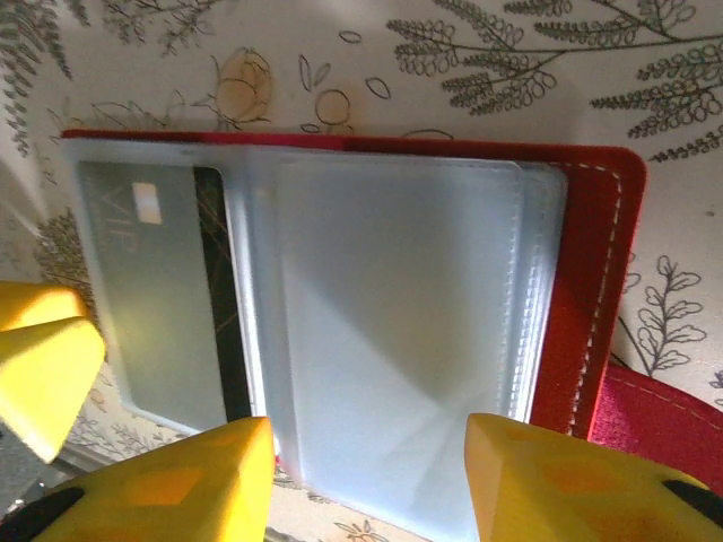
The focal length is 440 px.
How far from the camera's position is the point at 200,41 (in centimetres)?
11.0

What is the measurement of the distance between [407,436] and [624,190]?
2.85 inches

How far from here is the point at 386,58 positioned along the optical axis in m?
0.090

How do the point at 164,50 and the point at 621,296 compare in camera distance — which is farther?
the point at 164,50

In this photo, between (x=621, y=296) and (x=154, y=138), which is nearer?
(x=621, y=296)

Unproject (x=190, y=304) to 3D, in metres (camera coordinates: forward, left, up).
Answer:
(0.126, 0.050, -0.010)

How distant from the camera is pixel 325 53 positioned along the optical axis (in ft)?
0.314

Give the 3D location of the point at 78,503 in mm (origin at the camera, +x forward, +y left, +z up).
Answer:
(61, 40, -33)

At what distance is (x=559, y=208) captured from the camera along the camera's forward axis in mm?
80

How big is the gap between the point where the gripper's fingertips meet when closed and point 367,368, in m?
0.018

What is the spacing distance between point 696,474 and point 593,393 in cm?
2.4

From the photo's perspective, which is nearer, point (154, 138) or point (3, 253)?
point (154, 138)

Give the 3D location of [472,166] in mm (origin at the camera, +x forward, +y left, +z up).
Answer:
(83, -20, 20)

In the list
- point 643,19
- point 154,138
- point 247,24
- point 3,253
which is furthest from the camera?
point 3,253

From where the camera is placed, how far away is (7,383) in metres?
0.116

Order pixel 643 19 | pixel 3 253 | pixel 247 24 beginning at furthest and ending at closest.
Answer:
pixel 3 253 → pixel 247 24 → pixel 643 19

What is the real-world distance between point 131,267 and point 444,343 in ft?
0.316

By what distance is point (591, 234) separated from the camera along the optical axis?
81 mm

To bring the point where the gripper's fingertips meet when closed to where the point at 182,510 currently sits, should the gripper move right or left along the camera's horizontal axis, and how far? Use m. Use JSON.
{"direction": "left", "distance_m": 0.026}

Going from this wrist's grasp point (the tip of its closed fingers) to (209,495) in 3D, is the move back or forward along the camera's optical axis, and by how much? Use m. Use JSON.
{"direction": "back", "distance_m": 0.031}

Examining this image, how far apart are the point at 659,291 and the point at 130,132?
14.2 cm

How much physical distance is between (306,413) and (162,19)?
0.111 metres

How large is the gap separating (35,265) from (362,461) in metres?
0.161

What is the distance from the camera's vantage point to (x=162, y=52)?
11.6 centimetres

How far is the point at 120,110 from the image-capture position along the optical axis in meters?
0.131

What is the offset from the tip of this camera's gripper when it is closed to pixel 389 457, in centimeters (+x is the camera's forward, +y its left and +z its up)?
(2.0, -0.5, -1.3)

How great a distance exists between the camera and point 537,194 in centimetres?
8.0
